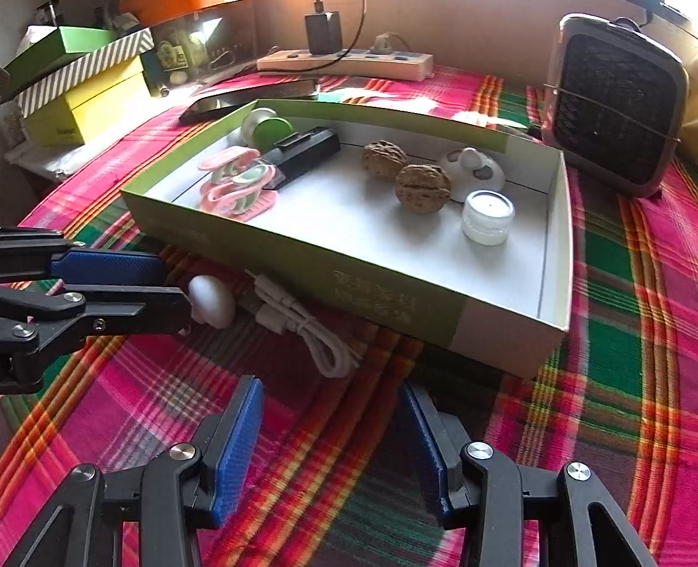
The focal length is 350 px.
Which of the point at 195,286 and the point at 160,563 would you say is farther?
the point at 195,286

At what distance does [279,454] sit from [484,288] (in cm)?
11.6

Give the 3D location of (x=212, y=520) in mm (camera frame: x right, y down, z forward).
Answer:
(-30, 53, 60)

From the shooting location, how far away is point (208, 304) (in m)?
0.136

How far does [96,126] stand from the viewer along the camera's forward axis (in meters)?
0.384

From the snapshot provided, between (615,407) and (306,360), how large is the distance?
13.8 centimetres

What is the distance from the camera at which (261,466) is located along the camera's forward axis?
0.109m

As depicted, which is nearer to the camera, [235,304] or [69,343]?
[69,343]

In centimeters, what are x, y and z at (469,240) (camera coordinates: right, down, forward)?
(6.5, -2.3, 17.8)

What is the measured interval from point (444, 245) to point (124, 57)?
50.8cm

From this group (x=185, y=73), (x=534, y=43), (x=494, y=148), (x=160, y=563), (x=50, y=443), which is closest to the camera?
(x=160, y=563)

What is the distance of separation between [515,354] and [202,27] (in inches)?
25.83

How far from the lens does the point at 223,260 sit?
6.77 inches

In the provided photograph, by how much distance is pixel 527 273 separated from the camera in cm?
16.0

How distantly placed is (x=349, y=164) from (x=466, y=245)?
0.106 metres

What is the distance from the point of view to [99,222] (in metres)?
0.223

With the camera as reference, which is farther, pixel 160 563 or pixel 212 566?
pixel 212 566

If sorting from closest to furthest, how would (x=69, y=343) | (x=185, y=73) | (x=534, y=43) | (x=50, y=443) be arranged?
(x=69, y=343) < (x=50, y=443) < (x=534, y=43) < (x=185, y=73)

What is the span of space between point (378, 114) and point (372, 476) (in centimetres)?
22.1

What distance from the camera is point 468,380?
0.420ft

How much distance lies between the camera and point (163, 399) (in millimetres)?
127

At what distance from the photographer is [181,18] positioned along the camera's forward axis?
0.418m

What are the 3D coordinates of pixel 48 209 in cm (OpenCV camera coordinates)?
(-31.1, -8.2, 25.7)
